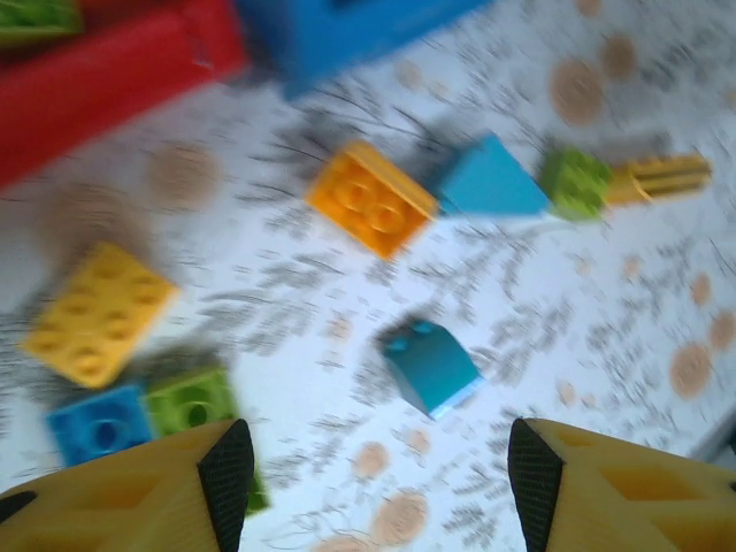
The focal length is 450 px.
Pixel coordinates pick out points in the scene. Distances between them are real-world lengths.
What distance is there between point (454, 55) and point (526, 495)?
0.705 ft

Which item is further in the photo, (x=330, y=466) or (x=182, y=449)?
(x=330, y=466)

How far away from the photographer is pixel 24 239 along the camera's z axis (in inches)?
6.78

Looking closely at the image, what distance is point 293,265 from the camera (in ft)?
0.683

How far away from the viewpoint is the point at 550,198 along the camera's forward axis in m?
0.238

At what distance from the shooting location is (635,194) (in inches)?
9.45

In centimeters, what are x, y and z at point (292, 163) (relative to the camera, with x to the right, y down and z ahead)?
(-3.6, -5.2, 20.6)

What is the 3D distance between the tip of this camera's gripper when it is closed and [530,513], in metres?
0.031

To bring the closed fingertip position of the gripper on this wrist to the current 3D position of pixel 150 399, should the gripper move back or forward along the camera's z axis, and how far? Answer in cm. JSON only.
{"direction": "forward", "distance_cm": 7.7}

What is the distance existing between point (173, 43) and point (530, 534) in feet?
0.567

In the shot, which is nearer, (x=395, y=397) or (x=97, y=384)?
(x=97, y=384)

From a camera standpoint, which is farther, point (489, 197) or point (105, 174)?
point (489, 197)

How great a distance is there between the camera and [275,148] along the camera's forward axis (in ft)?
0.666

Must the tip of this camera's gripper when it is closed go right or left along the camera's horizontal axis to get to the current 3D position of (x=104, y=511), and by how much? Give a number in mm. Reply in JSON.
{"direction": "left", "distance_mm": 37}

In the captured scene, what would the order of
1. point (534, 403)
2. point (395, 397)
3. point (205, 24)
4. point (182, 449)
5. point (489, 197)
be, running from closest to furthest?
point (182, 449), point (205, 24), point (489, 197), point (395, 397), point (534, 403)

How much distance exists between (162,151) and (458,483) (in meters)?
0.221

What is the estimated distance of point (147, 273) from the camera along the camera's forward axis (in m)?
0.170

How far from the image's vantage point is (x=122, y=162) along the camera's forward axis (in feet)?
0.598

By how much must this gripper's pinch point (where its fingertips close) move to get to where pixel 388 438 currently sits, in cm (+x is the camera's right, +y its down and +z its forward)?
(0.6, 4.8, 13.5)

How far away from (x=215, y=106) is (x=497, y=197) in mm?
132

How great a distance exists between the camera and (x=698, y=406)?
30.7cm

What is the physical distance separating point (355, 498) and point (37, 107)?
209 mm

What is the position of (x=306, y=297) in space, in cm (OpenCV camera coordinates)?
(-3.1, 1.0, 21.1)

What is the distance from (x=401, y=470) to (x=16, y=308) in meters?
0.187

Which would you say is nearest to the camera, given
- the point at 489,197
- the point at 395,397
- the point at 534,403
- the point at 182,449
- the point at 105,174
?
the point at 182,449

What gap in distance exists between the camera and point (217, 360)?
19.9cm

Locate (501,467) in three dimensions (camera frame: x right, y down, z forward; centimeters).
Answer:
(7.4, 10.8, 25.3)
